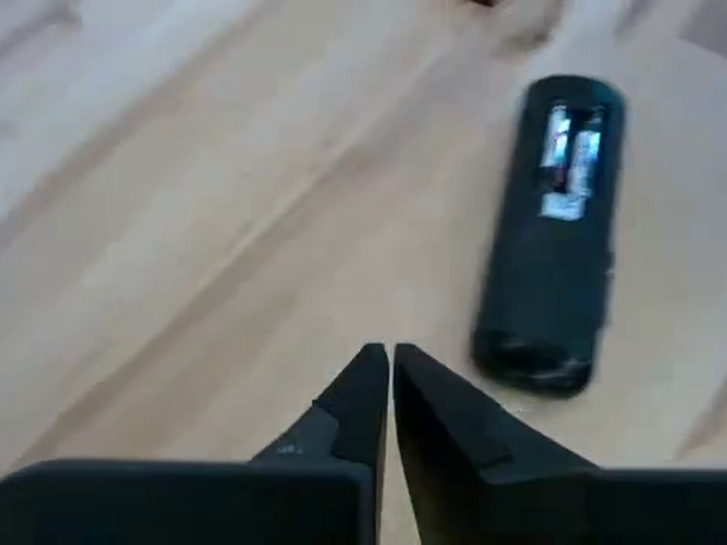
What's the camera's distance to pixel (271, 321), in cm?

19.7

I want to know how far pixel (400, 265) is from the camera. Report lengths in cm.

20.4

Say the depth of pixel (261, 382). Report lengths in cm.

18.8

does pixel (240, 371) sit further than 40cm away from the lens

No.

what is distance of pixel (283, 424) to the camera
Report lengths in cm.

18.2

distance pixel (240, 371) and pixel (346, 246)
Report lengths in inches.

2.7

